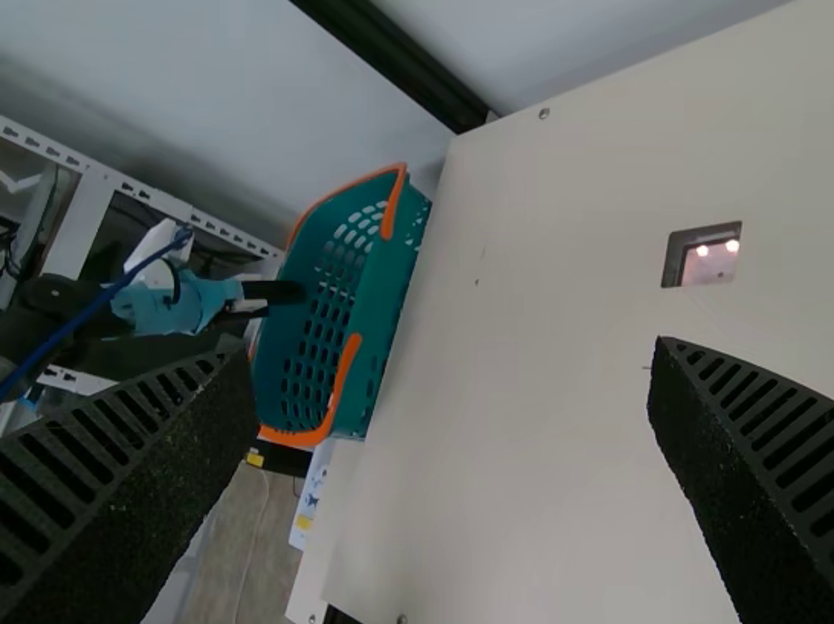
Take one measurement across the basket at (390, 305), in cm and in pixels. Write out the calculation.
Real size ≈ 39.3 cm
Edges: (294, 445), (371, 175)
Size in the image = √((371 - 294)² + (445 - 175)²) = 281 px
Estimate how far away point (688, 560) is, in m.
0.407
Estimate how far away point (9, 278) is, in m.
1.021
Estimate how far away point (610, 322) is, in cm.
51.8
